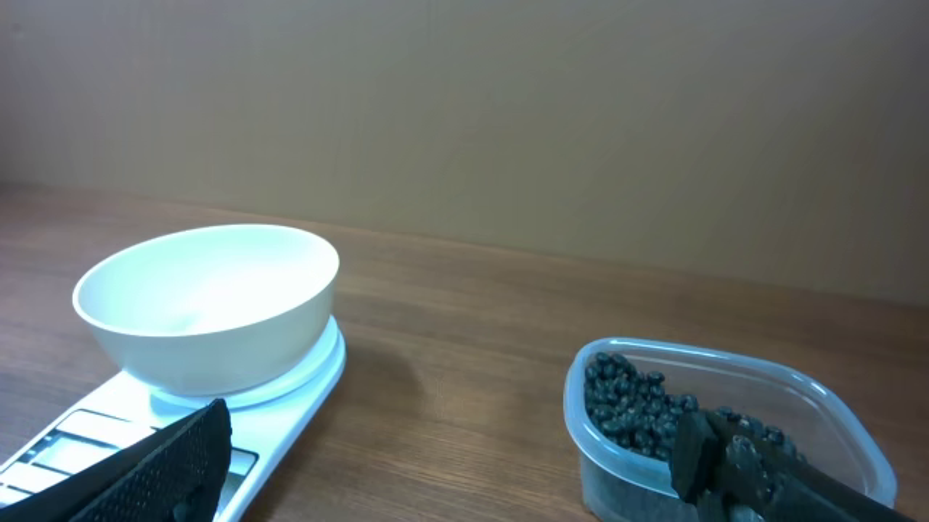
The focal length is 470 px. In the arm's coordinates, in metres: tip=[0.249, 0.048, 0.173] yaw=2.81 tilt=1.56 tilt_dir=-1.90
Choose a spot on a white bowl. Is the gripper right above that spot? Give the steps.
White bowl: at (205, 303)
Where the gripper would land: below the picture
Gap right in the picture ≈ -0.208 m
Gap up in the picture ≈ 0.266 m
Picture right, in the arm's axes = (cos(yaw), sin(yaw)) = (cos(2.81), sin(2.81)) = (-0.946, 0.326)
Picture up, in the arm's axes = (-sin(yaw), cos(yaw)) = (-0.326, -0.946)
Move = gap right · picture right + gap up · picture up = -0.208 · (-0.946, 0.326) + 0.266 · (-0.326, -0.946) = (0.110, -0.319) m
New position = tip + move = (0.249, 0.048) + (0.110, -0.319) = (0.359, -0.271) m
Length of the move = √(0.110² + (-0.319)²) = 0.337 m
Lined up (within 0.02 m)? 0.337 ≥ 0.02, so no
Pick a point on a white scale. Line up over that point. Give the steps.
White scale: at (118, 415)
Where the gripper would land: below the picture
Gap right in the picture ≈ -0.220 m
Gap up in the picture ≈ 0.162 m
Picture right, in the arm's axes = (cos(yaw), sin(yaw)) = (cos(2.81), sin(2.81)) = (-0.946, 0.326)
Picture up, in the arm's axes = (-sin(yaw), cos(yaw)) = (-0.326, -0.946)
Move = gap right · picture right + gap up · picture up = -0.220 · (-0.946, 0.326) + 0.162 · (-0.326, -0.946) = (0.155, -0.225) m
New position = tip + move = (0.249, 0.048) + (0.155, -0.225) = (0.404, -0.177) m
Length of the move = √(0.155² + (-0.225)²) = 0.273 m
Lined up to begin with (within 0.02 m)? 0.273 ≥ 0.02, so no
